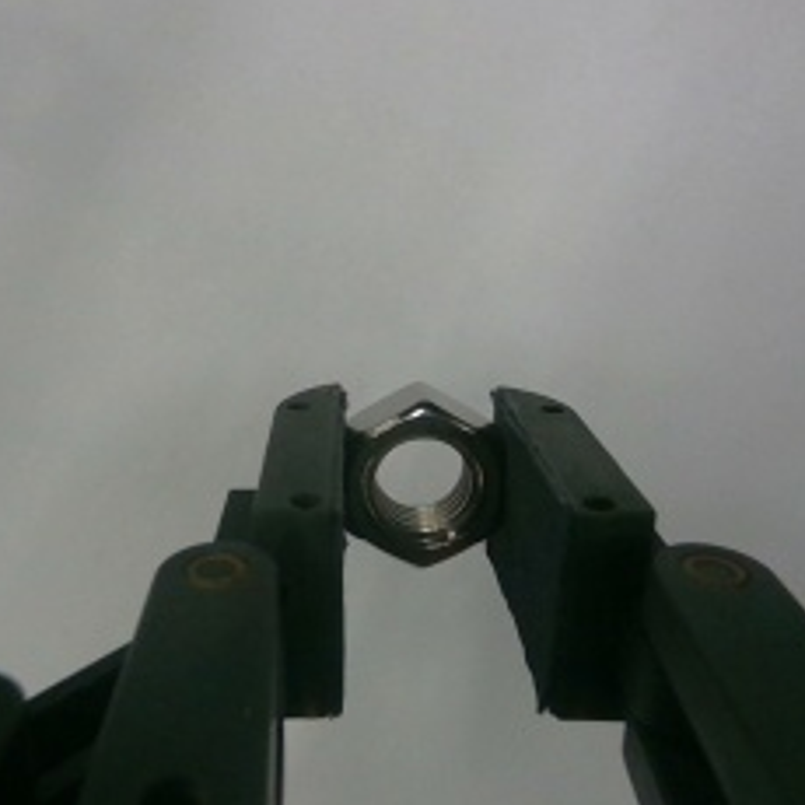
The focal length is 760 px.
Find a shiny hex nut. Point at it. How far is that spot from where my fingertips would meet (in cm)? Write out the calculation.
Where the fingertips would meet: pixel (420, 449), depth: about 11.4 cm
Shiny hex nut: pixel (421, 530), depth: about 9.4 cm
Forward = object depth - fingertip depth = 9.4 - 11.4 = -2.0 cm
Right of the fingertips: about -0.2 cm
Down from the fingertips: about 0.9 cm
Total distance = sqrt(forward^2 + right^2 + down^2) = sqrt((-2.0)^2 + (-0.2)^2 + 0.9^2) = 2.2 cm
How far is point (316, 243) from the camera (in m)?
0.144
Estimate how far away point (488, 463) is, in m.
0.091
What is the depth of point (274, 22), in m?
0.141
